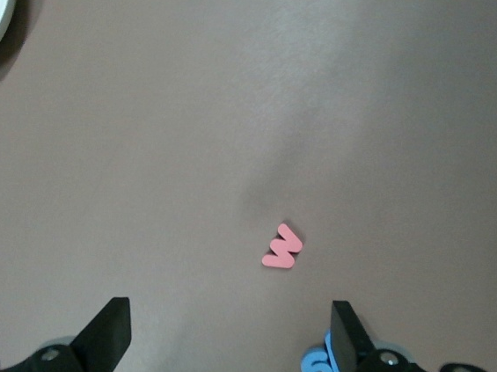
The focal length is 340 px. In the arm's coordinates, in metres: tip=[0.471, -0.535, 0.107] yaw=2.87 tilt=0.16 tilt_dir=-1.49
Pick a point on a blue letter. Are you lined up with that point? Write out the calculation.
Blue letter: at (317, 371)
Going straight down, the gripper lands at: (248, 273)
Offset right in the image ≈ 0.053 m
Offset up in the image ≈ -0.076 m
Image right, in the arm's axes = (cos(yaw), sin(yaw)) = (cos(2.87), sin(2.87)) = (-0.963, 0.268)
Image up, in the arm's axes = (-sin(yaw), cos(yaw)) = (-0.268, -0.963)
Move = offset right * image right + offset up * image up = 0.053 * (-0.963, 0.268) + (-0.076) * (-0.268, -0.963) = (-0.031, 0.087) m
Target = tip + move = (0.471, -0.535) + (-0.031, 0.087) = (0.440, -0.448) m
Distance to move = sqrt((-0.031)^2 + 0.087^2) = 0.092 m
Lined up (within 0.02 m)? 0.092 >= 0.02, so no
